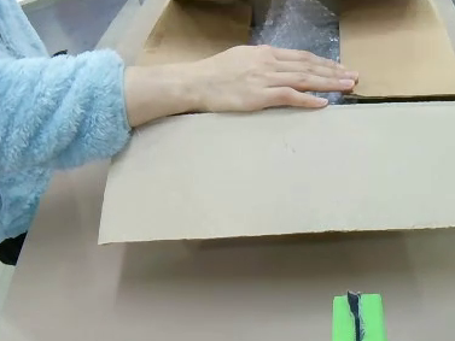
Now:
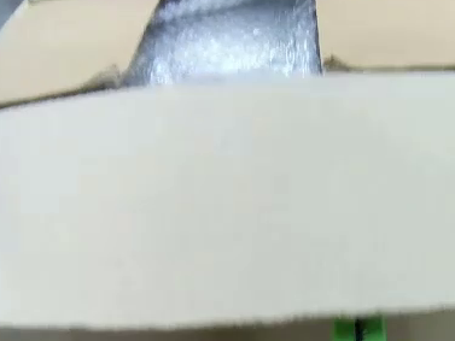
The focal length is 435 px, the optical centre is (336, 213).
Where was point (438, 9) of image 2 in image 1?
[416, 57]
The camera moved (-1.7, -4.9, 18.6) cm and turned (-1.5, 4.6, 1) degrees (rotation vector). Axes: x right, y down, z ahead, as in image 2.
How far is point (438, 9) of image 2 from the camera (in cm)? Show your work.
Match in image 1: (416, 57)
Lens distortion: too large to triangulate
Depth by eye ≈ 24.0 cm
